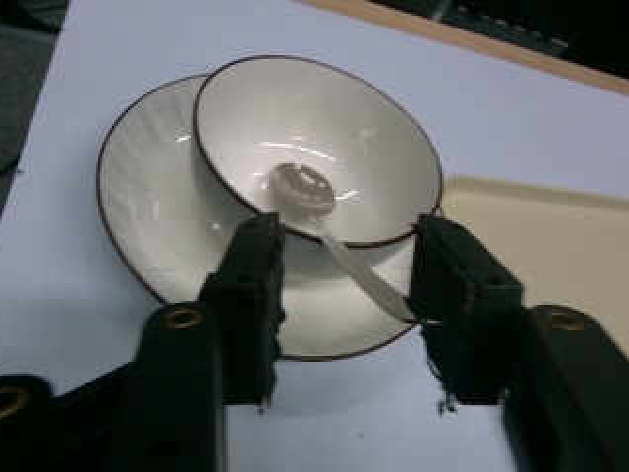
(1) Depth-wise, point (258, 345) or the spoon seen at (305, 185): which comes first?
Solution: point (258, 345)
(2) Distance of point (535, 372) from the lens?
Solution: about 2.6 in
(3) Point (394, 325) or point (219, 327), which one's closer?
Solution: point (219, 327)
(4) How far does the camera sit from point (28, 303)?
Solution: about 6.9 in
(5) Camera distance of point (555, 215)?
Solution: about 13.6 in
